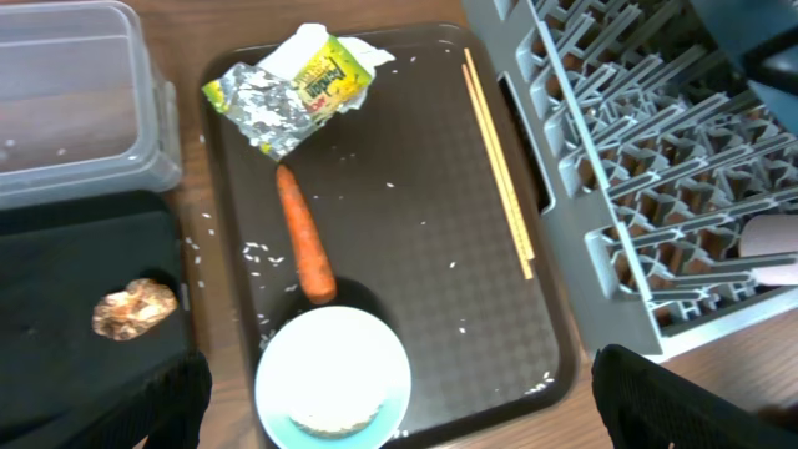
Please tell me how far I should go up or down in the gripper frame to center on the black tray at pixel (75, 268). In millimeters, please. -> down 115
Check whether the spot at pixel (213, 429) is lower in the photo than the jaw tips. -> yes
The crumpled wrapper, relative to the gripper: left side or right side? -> left
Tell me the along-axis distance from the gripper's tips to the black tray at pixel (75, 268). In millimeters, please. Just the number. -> 225
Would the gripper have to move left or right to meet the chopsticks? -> right
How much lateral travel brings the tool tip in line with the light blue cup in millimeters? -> left 60
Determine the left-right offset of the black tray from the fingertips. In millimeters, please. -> left 284
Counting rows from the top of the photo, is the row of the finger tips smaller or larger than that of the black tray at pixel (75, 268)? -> larger
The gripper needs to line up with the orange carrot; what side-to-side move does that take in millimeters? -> left 86
